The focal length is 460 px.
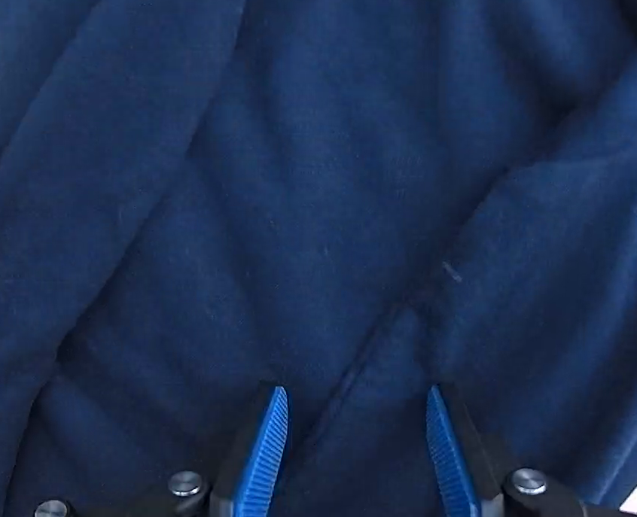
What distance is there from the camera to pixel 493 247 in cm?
13.7

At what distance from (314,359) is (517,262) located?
0.07m

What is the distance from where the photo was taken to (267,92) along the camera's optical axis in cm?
15.4

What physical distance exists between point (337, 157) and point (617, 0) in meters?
0.14

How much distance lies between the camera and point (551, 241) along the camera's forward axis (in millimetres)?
136

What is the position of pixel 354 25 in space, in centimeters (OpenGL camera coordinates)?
(1.2, 8.4, -15.2)

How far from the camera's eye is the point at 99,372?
16.0cm

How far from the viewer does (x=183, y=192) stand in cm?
15.8

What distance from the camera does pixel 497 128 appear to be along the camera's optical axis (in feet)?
0.48

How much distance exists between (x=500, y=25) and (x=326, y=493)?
17.7cm

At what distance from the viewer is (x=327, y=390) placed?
0.15 m

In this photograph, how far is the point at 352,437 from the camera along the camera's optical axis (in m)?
0.14

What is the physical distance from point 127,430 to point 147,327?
4.2cm

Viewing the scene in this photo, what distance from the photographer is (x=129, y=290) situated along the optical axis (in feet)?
0.52

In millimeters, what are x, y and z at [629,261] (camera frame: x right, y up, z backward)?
(103, 0, -130)

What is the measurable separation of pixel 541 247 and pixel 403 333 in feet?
0.17

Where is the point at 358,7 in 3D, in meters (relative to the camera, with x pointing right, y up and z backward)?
(0.013, 0.092, -0.152)

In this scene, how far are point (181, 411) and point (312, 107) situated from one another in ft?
0.38
